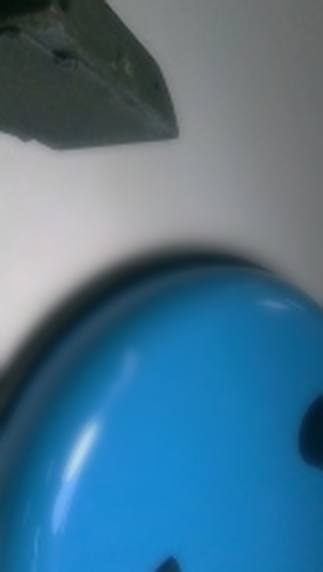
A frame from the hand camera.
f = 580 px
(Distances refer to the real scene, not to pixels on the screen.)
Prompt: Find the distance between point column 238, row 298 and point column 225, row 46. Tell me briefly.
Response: Roughly 7.5 cm in a straight line.

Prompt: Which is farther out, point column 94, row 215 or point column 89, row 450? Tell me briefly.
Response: point column 94, row 215

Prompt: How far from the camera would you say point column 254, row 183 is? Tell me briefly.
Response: Roughly 18.6 cm from the viewpoint.

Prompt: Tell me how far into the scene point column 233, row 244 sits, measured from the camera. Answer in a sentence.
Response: Its depth is about 18.2 cm.

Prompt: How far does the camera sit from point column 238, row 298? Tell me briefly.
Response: Approximately 15.3 cm.

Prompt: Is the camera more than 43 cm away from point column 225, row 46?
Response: no

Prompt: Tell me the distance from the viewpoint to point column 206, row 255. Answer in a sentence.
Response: Its depth is about 17.0 cm.

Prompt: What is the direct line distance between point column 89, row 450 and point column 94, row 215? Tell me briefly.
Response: Roughly 5.9 cm.

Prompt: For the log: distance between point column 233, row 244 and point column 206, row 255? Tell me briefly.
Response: Roughly 1.5 cm in a straight line.

